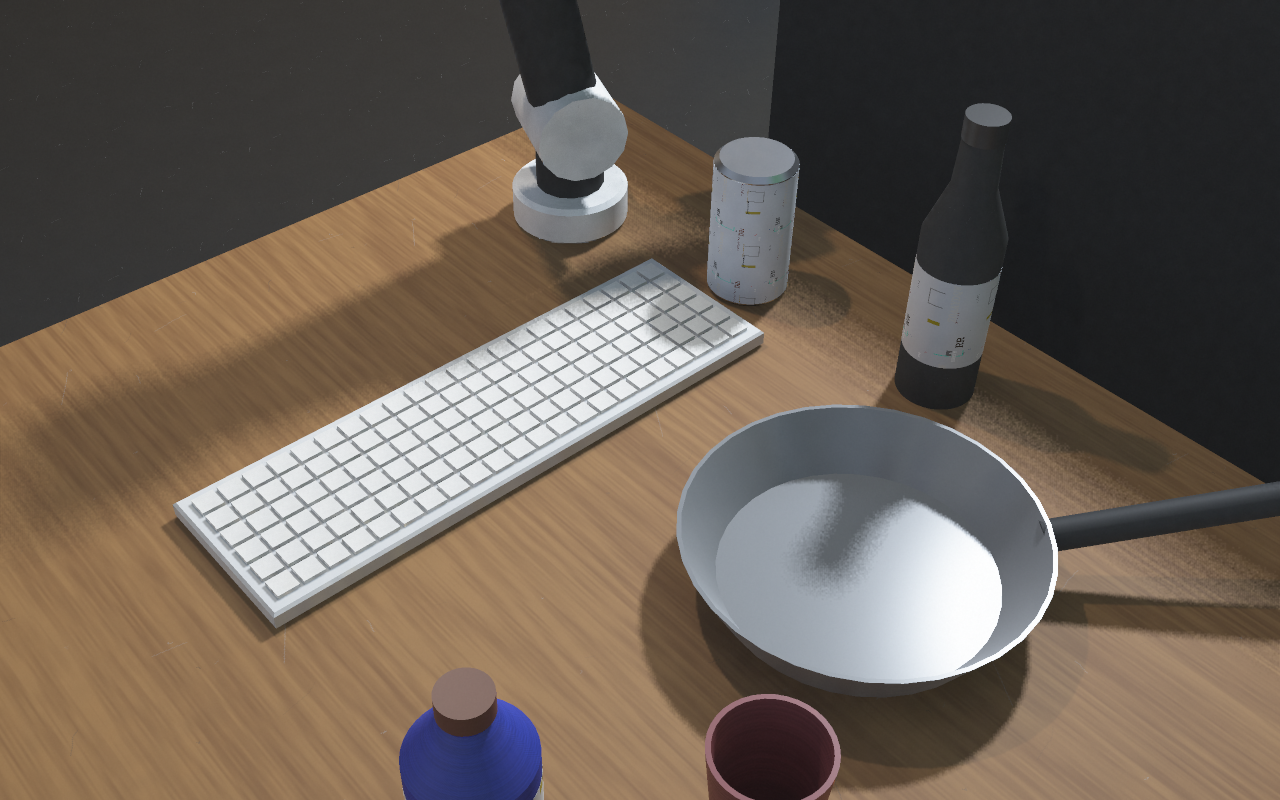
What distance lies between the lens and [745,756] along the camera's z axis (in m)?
0.745

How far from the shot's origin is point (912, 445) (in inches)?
38.52

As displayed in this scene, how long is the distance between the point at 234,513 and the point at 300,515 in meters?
0.044

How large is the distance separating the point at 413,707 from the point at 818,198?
942 mm

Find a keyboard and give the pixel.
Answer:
(458, 438)

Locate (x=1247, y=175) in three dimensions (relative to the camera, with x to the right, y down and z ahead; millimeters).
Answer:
(514, -190, 1193)

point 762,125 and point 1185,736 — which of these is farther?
point 762,125

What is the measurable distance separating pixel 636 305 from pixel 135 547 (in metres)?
0.413

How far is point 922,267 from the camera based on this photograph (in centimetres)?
98.7

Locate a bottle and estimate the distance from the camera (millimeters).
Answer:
(957, 270), 967 millimeters

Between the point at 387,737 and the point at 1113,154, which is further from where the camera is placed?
the point at 1113,154

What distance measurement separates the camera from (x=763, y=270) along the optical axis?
1.114 metres

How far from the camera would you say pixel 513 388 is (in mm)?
1034

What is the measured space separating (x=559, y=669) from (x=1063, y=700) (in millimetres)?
306

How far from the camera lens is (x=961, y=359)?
1019 millimetres

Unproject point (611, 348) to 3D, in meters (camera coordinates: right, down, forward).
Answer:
(-0.022, -0.039, 1.071)

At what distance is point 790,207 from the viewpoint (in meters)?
1.090

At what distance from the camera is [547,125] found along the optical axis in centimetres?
112.2

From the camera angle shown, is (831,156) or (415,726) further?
(831,156)
